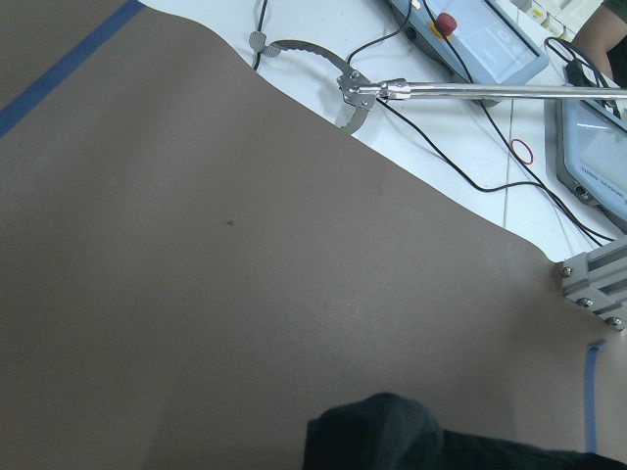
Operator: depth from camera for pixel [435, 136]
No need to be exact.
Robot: Roughly 56 cm.
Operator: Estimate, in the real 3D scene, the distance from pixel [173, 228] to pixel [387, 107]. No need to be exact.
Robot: Roughly 37 cm.
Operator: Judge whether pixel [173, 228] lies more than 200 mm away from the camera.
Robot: Yes.
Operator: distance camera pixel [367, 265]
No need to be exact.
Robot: Around 28 cm.
